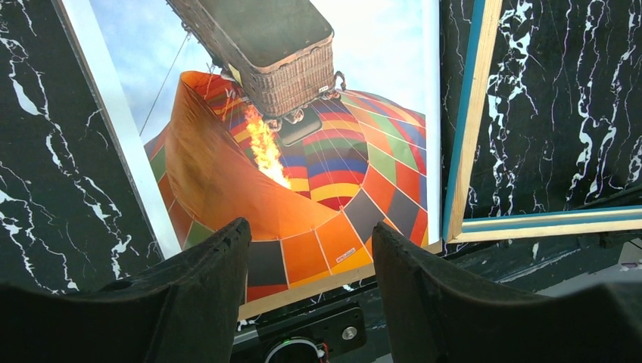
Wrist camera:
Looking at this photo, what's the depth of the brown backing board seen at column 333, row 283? The depth is 37.9 centimeters.
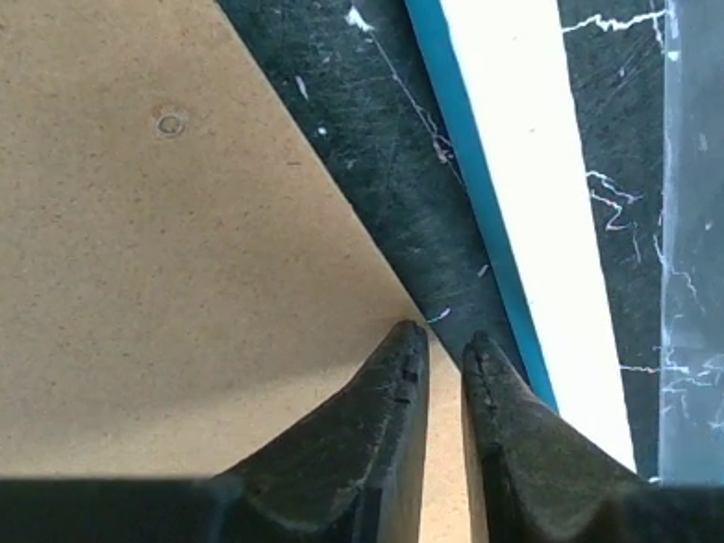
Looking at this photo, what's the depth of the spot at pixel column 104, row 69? The depth is 10.1 centimeters.
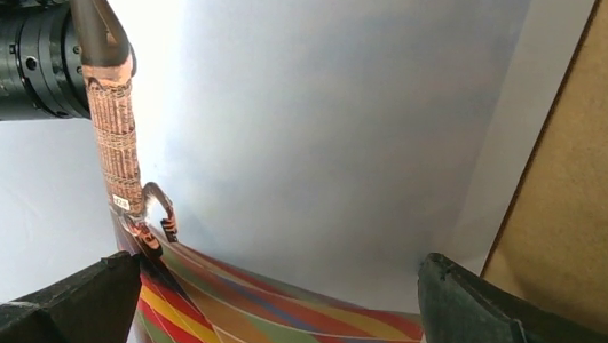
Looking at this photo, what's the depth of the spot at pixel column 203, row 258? The depth is 14.9 centimeters.
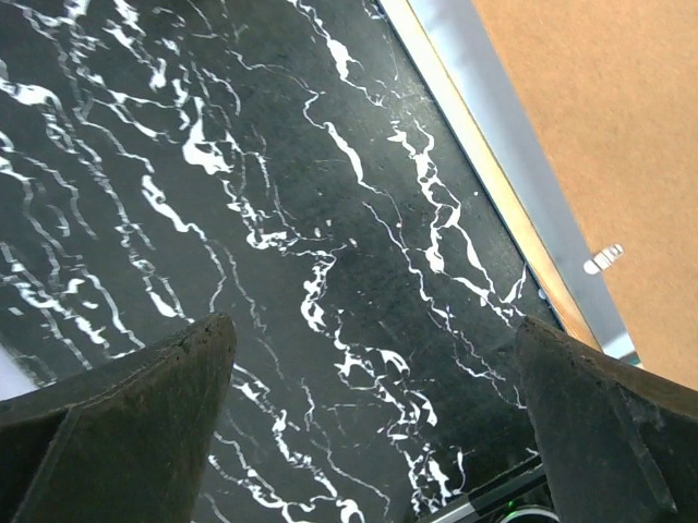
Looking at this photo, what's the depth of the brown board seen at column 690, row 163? The depth is 20.8 centimeters.
